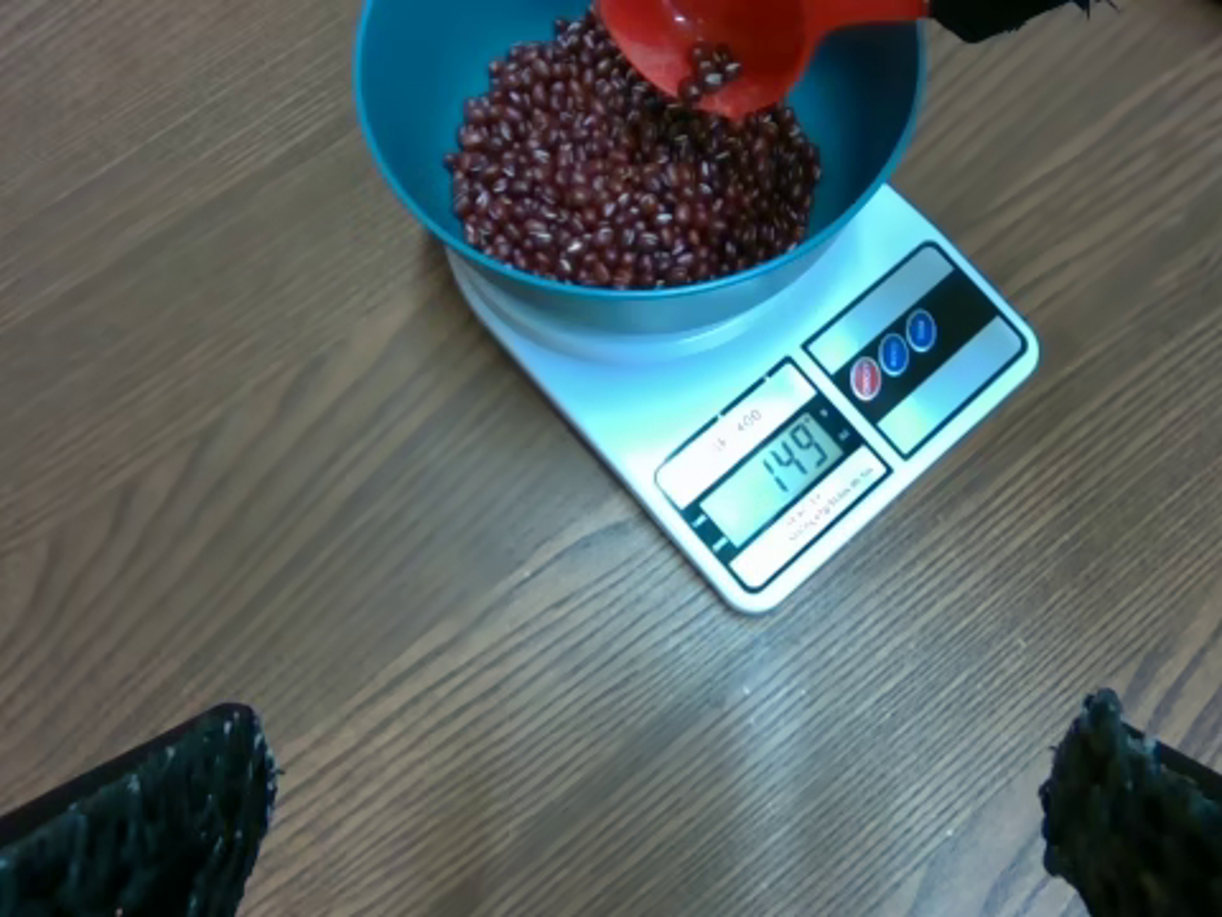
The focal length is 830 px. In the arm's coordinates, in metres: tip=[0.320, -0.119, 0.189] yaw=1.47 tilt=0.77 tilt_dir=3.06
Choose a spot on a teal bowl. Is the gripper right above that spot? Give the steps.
Teal bowl: at (426, 42)
Going straight down, the gripper lands at: (683, 740)
Gap right in the image ≈ -0.083 m
Gap up in the image ≈ 0.213 m
Image right, in the arm's axes = (cos(yaw), sin(yaw)) = (cos(1.47), sin(1.47)) = (0.101, 0.995)
Image up, in the arm's axes = (-sin(yaw), cos(yaw)) = (-0.995, 0.101)
Move = gap right * image right + gap up * image up = -0.083 * (0.101, 0.995) + 0.213 * (-0.995, 0.101) = (-0.220, -0.061) m
New position = tip + move = (0.320, -0.119) + (-0.220, -0.061) = (0.100, -0.180) m
Length of the move = sqrt((-0.220)^2 + (-0.061)^2) = 0.228 m
Lined up (within 0.02 m)? 0.228 >= 0.02, so no
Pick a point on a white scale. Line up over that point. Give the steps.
White scale: at (770, 419)
Going straight down, the gripper lands at: (683, 740)
Gap right in the image ≈ 0.030 m
Gap up in the image ≈ 0.109 m
Image right, in the arm's axes = (cos(yaw), sin(yaw)) = (cos(1.47), sin(1.47)) = (0.101, 0.995)
Image up, in the arm's axes = (-sin(yaw), cos(yaw)) = (-0.995, 0.101)
Move = gap right * image right + gap up * image up = 0.030 * (0.101, 0.995) + 0.109 * (-0.995, 0.101) = (-0.105, 0.041) m
New position = tip + move = (0.320, -0.119) + (-0.105, 0.041) = (0.215, -0.078) m
Length of the move = sqrt((-0.105)^2 + 0.041^2) = 0.113 m
Lined up before moving (within 0.02 m)? 0.113 >= 0.02, so no
